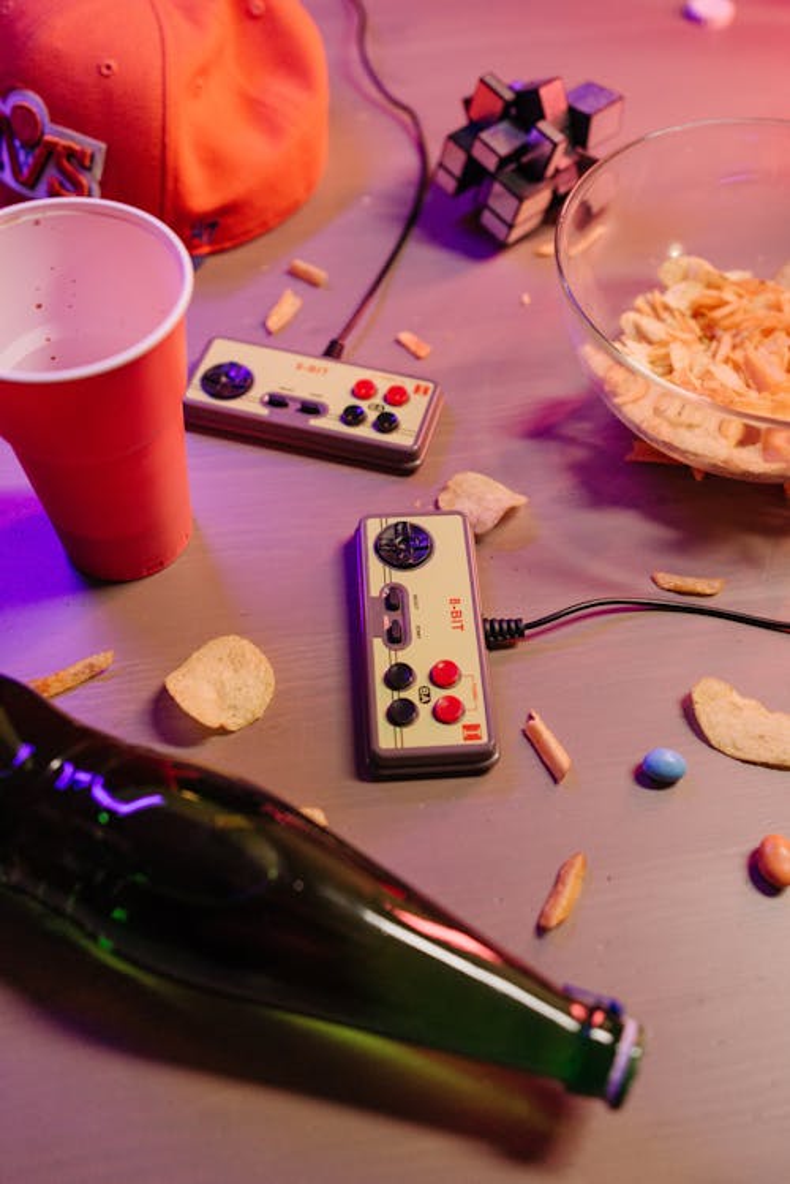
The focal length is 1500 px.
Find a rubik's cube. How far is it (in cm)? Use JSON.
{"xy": [525, 147], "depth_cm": 70.6}
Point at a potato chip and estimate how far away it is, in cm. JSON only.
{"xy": [223, 683], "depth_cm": 57.5}
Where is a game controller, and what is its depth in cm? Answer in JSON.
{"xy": [421, 650], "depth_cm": 57.4}
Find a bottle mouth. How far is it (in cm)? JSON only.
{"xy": [624, 1063], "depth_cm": 47.6}
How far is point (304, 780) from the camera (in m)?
0.56
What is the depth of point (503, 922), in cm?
53.0
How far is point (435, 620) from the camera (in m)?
0.58
